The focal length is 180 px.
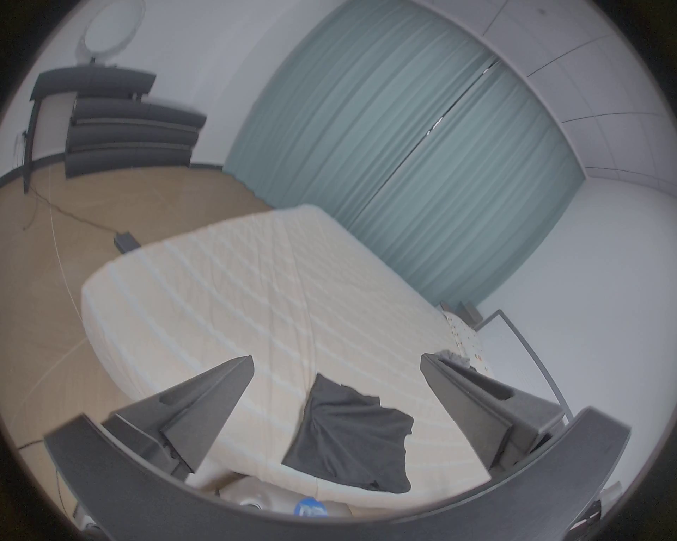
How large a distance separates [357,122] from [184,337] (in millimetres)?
1862

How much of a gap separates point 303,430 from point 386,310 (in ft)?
2.292

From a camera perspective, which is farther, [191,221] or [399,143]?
[399,143]

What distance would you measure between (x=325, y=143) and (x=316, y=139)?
0.313 feet

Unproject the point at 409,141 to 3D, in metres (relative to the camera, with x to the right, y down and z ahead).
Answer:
(0.632, -1.134, 1.318)

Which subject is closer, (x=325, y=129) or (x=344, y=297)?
(x=344, y=297)

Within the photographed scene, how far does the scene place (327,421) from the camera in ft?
0.989

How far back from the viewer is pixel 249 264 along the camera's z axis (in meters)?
0.505

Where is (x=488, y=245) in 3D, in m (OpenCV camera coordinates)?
(1.516, -0.255, 1.490)

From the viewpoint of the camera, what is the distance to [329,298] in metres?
0.647

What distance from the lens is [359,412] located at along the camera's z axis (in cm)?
35.3

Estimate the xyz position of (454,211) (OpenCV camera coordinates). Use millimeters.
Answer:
(1083, -548, 1464)

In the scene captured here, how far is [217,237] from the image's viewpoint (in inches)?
19.01

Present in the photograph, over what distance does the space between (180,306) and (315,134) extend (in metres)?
1.785

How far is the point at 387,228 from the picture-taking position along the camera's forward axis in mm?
1663

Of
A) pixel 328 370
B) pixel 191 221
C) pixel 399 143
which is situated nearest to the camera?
pixel 328 370

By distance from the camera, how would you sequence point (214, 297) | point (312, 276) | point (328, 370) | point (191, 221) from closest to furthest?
point (214, 297)
point (328, 370)
point (312, 276)
point (191, 221)

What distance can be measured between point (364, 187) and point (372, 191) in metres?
0.082

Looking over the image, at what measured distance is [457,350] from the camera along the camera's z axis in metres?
1.114

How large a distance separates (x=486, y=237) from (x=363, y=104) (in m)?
1.709

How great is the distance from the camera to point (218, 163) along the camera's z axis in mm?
1659

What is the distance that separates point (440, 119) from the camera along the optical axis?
3.844 ft

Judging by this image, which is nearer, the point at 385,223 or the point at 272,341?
the point at 272,341
